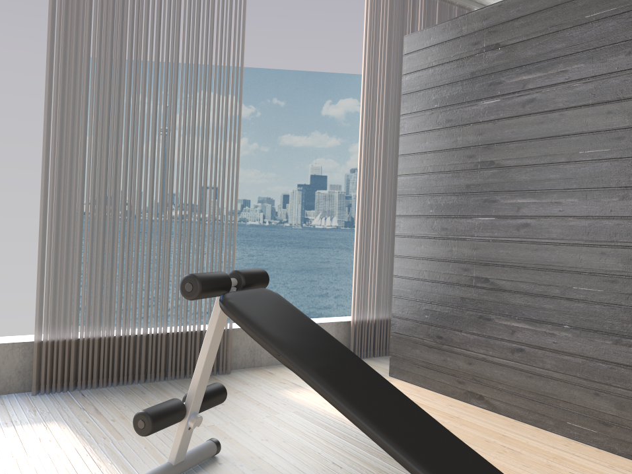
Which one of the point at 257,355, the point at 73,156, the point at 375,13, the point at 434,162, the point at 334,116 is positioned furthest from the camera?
the point at 334,116

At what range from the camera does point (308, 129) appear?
108 ft

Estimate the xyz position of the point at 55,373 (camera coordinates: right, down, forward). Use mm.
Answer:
(-1341, 701, 3013)

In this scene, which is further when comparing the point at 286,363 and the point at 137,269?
the point at 137,269

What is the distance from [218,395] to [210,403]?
0.05 metres

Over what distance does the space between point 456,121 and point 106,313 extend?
219 cm

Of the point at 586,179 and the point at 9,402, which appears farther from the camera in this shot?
the point at 9,402

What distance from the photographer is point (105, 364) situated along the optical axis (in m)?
3.16

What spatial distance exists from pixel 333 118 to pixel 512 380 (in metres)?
30.9

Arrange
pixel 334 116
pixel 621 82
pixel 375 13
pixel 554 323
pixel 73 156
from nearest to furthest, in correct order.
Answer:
pixel 621 82 < pixel 554 323 < pixel 73 156 < pixel 375 13 < pixel 334 116

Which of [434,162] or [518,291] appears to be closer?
[518,291]

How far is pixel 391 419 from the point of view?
5.51 ft

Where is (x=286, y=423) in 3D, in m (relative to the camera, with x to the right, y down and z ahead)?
(-0.14, 0.86, 2.72)

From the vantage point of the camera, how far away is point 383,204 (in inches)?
167

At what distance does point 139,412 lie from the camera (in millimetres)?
1874

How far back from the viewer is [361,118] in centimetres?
409

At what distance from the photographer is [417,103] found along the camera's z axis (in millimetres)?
3552

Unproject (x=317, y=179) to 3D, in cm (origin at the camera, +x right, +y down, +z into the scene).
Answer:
(11, -321, 3291)

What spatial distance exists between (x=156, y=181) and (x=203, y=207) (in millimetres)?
317

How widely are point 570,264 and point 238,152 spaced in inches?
77.1

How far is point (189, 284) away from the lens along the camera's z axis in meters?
1.79

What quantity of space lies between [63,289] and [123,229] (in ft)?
1.44

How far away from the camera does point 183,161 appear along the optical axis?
11.1 feet
